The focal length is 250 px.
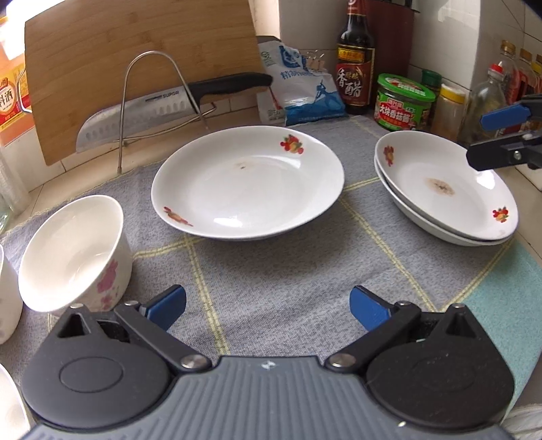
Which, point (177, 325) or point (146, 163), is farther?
point (146, 163)

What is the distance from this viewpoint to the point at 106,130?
0.27 metres

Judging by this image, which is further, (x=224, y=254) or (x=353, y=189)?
(x=353, y=189)

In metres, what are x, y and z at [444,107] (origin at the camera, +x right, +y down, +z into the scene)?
(0.302, -0.205, 0.318)

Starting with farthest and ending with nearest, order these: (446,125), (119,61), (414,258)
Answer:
(446,125)
(119,61)
(414,258)

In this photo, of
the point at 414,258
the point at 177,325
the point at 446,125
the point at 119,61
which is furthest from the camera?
the point at 446,125

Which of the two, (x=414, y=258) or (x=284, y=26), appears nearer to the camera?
(x=414, y=258)

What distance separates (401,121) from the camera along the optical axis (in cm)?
33.5

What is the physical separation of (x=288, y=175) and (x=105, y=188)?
23.4cm

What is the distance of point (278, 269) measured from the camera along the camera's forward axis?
0.19m

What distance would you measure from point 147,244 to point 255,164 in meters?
0.15

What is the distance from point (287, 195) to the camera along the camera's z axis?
0.24m

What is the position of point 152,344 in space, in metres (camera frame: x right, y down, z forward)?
(-0.036, 0.037, 0.067)

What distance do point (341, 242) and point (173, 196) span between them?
16.0cm

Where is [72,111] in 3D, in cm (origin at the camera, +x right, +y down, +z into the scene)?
(-26.4, -15.6, 23.7)

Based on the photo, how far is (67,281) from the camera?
0.17 m

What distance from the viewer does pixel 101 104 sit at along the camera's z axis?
10.04 inches

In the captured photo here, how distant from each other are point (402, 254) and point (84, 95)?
1.364 ft

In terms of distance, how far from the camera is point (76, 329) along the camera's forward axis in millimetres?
72

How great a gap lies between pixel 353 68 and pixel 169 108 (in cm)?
29.7

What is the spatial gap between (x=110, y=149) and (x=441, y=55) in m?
0.63

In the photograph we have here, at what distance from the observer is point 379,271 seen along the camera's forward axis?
0.18m

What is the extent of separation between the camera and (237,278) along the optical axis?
0.613 feet
